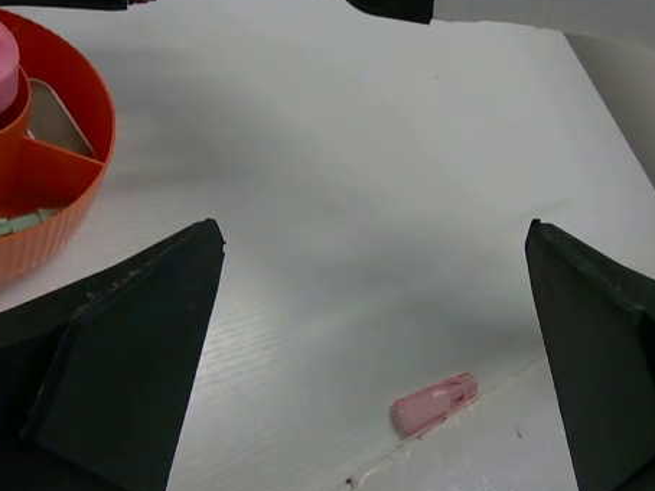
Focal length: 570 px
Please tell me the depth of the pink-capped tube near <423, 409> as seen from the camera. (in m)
0.438
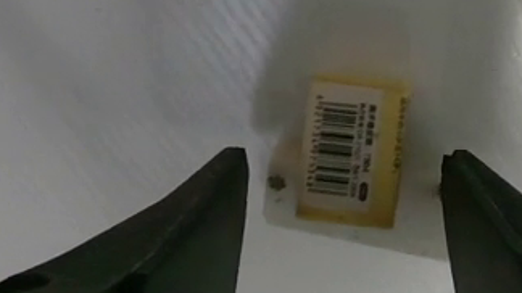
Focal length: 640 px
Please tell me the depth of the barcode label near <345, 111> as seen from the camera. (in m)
0.137
